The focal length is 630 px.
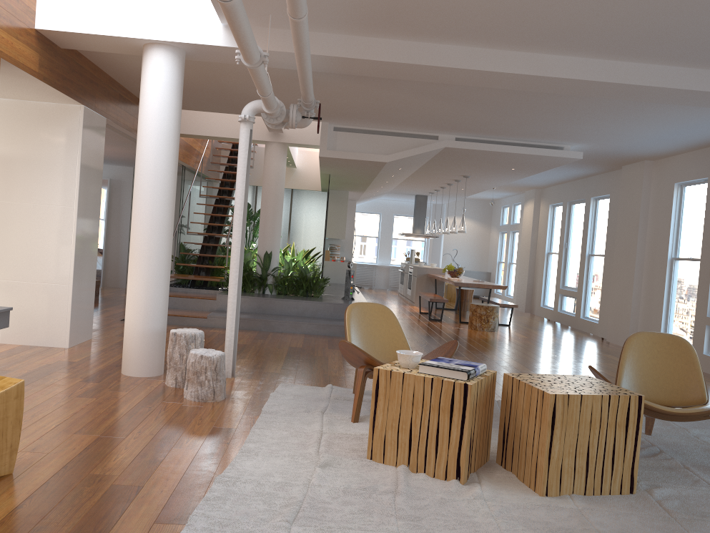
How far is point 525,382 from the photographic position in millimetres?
3363

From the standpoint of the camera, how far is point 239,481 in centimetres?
300

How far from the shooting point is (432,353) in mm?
4721

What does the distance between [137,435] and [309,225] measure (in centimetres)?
1015

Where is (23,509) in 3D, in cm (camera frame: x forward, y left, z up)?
(257, 134, -98)

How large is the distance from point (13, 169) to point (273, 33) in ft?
9.42

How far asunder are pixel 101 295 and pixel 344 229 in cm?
481

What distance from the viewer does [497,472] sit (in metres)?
3.42

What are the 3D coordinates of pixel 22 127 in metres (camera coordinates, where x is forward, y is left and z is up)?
(5.88, 3.08, 1.29)

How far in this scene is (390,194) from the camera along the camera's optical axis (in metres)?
15.9

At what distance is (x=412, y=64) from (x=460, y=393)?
9.32ft

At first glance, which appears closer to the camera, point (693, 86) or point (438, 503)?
point (438, 503)

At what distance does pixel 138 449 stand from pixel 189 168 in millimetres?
8151

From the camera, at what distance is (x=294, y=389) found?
16.4 feet

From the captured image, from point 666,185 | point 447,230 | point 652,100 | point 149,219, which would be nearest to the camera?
point 149,219

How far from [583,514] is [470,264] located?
15.0 meters

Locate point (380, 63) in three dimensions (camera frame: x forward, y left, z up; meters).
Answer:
(5.02, -0.20, 1.61)

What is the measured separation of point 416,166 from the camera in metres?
9.94

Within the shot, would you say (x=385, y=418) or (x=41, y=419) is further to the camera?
(x=41, y=419)

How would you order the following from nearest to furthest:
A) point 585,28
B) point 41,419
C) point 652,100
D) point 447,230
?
point 41,419
point 585,28
point 652,100
point 447,230

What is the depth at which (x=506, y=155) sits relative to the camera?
8.46 metres

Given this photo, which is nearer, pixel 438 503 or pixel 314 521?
pixel 314 521

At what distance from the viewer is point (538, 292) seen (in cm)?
1346
